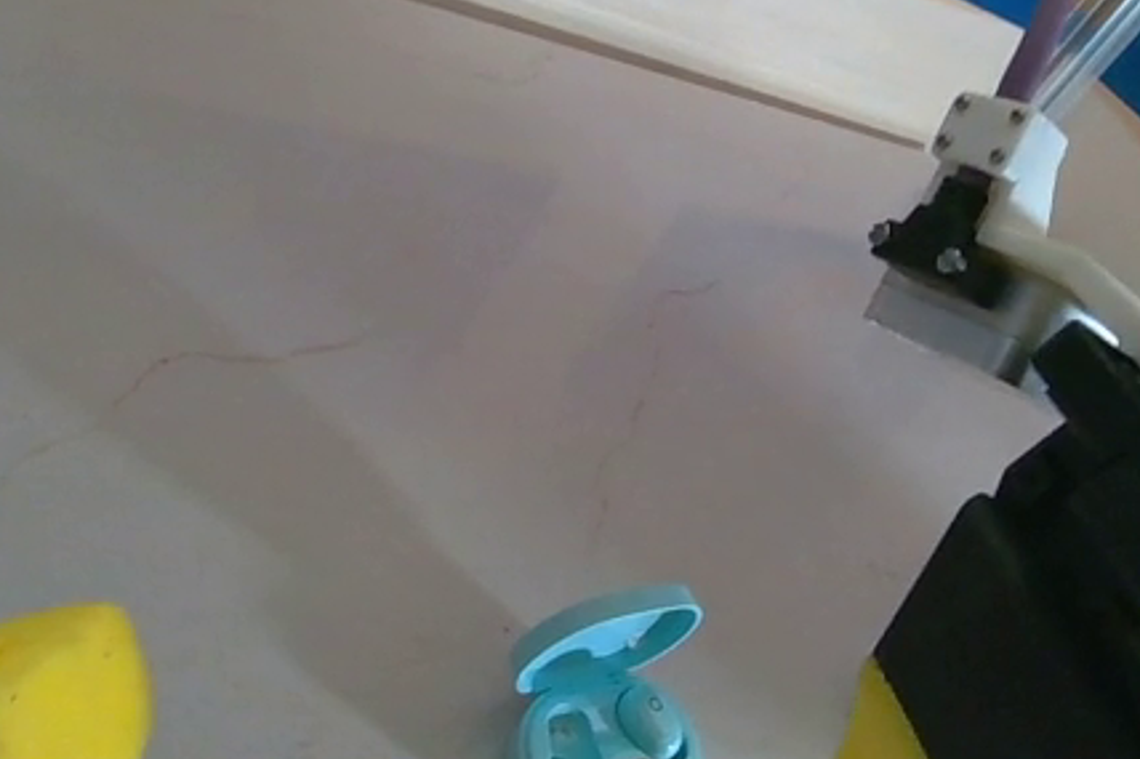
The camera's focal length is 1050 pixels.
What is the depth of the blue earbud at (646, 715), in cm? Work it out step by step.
Actual size ≈ 2.2 cm
Opposite edges: (624, 693), (681, 750)
Apparent size = √((681 − 624)² + (750 − 693)²) = 81 px
Depth = focal length × actual size ÷ apparent size = 1050 × 2.2 ÷ 81 = 28.5 cm
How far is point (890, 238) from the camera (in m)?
0.225
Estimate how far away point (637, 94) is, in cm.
68.7
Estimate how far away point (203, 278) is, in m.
0.363
